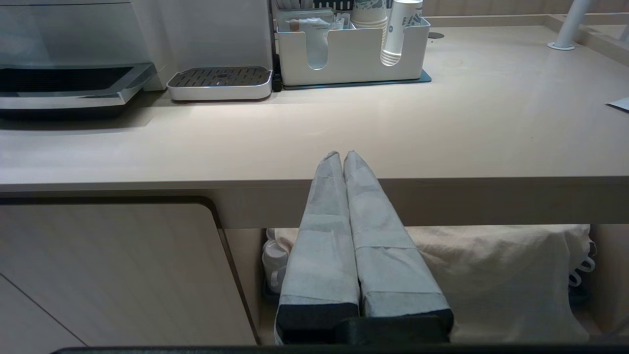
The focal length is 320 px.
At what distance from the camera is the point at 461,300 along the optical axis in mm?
740

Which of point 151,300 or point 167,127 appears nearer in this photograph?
point 167,127

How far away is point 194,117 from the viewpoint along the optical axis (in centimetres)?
54.5

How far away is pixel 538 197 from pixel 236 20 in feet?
1.858

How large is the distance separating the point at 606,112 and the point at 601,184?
20.2cm

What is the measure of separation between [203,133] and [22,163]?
0.254 metres

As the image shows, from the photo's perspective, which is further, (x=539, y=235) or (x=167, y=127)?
(x=539, y=235)

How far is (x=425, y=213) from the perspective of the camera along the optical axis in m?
0.450

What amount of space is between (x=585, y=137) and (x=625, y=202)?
0.340 feet

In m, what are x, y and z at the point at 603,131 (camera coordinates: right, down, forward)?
(0.442, -0.077, 0.483)

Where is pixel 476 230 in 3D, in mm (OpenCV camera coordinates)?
(371, 110, 726)

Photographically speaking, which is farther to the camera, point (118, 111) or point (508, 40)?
point (508, 40)

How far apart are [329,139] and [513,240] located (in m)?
0.508

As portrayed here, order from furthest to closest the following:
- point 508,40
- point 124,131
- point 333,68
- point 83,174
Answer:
point 508,40 > point 333,68 > point 124,131 > point 83,174

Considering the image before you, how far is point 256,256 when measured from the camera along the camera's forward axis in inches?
28.03

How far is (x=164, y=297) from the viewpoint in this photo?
598 millimetres

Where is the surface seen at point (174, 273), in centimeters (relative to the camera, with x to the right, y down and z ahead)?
(-23.9, 15.6, 54.5)

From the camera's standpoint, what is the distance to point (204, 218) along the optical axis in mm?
450

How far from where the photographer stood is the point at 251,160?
44.4 centimetres

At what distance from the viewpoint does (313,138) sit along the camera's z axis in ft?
1.581

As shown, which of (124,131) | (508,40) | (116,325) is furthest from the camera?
(508,40)

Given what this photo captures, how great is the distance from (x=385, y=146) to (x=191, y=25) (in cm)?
42.4

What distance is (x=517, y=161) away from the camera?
43.0 cm
